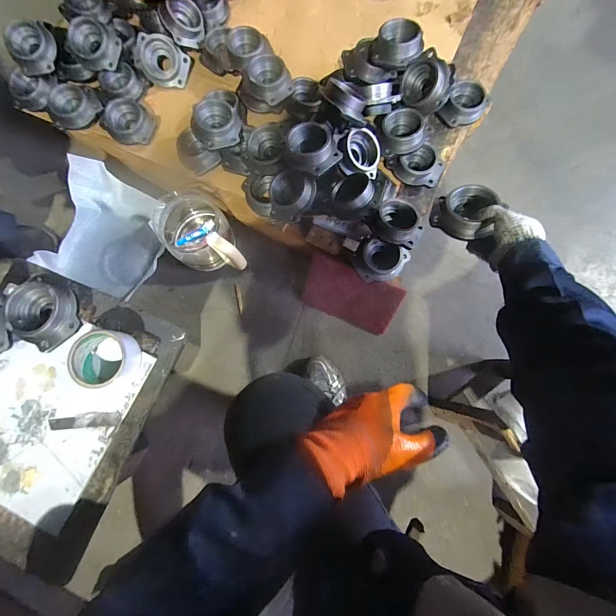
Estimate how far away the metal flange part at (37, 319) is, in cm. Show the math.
Edge pixels: (4, 315), (79, 315)
True size ≈ 12.1 cm
Size in pixels = 79 − 4 = 75 px
Focal length ≈ 310 px
Distance = focal length × true size ÷ size in pixels = 310 × 12.1 ÷ 75 = 50.0 cm
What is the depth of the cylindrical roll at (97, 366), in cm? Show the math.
Edge pixels: (67, 358), (141, 358)
True size ≈ 11.8 cm
Size in pixels = 141 − 67 = 74 px
Distance = focal length × true size ÷ size in pixels = 310 × 11.8 ÷ 74 = 49.4 cm
